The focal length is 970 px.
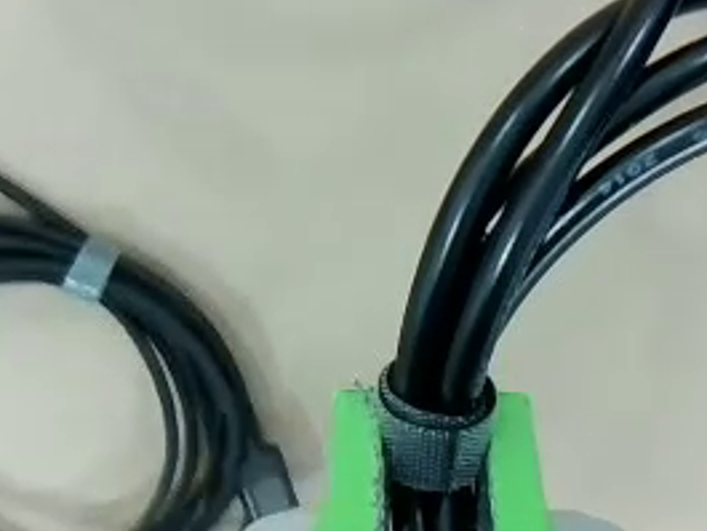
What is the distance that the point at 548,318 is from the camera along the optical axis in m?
0.31

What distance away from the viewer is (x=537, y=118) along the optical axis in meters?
0.13

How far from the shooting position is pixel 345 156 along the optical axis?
28.3 cm

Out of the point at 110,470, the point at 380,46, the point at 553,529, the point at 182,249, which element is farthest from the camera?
the point at 110,470

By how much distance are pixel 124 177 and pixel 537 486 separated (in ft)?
0.63

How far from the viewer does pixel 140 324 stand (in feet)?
0.95

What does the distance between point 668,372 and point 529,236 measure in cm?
20.8

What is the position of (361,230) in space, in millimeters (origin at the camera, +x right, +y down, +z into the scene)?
(2, -10, 292)

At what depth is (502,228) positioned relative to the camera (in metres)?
0.13

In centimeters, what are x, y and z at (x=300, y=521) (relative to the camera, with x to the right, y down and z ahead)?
(-0.7, 3.4, 12.4)

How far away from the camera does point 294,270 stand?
29.7 cm

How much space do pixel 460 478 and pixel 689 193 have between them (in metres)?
0.18

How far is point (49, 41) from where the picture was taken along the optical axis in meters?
0.27

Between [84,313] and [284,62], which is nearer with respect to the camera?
[284,62]

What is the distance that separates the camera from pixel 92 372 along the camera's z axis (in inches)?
12.18

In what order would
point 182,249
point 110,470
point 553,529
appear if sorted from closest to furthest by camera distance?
point 553,529 < point 182,249 < point 110,470

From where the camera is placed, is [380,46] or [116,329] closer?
[380,46]

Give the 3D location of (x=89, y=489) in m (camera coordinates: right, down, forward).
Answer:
(-0.094, 0.080, 0.328)

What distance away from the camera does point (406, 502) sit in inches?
5.85

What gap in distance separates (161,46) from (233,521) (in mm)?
163

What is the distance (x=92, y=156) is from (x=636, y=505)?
0.741 feet
